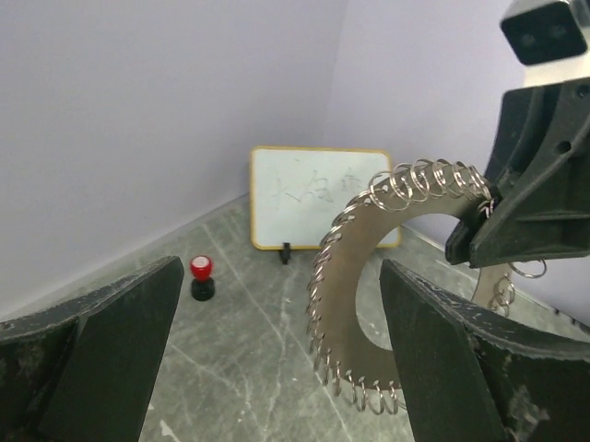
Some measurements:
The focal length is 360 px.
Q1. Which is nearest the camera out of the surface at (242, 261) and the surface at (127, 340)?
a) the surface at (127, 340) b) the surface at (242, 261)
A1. a) the surface at (127, 340)

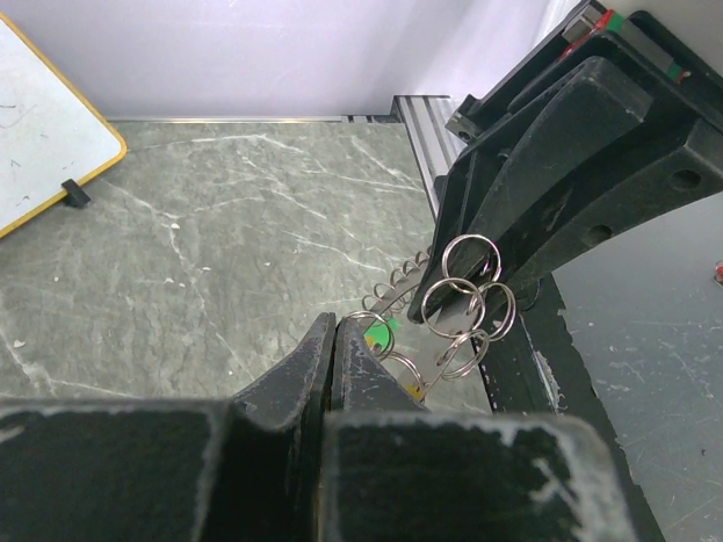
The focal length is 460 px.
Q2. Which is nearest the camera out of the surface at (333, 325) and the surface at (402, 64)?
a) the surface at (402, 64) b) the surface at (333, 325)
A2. b) the surface at (333, 325)

